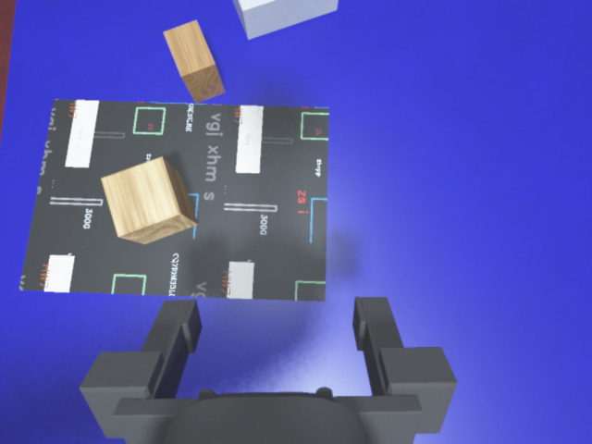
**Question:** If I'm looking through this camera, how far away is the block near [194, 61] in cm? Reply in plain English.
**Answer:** 24.0 cm from the camera.

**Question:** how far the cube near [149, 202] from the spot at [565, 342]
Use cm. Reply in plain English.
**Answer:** Straight line: 29.6 cm.

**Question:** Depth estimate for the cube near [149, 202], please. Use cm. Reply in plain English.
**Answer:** Maybe 20.7 cm.

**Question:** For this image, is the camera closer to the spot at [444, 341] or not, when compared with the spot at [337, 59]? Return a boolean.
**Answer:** True

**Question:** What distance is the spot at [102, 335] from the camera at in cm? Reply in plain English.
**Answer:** It's 24.0 cm away.

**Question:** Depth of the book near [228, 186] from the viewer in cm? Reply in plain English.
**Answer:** Close to 25.0 cm.

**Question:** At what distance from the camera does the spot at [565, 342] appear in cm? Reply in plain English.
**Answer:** That's 23.8 cm.

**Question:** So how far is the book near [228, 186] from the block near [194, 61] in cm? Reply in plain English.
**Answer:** It comes to 9.0 cm.

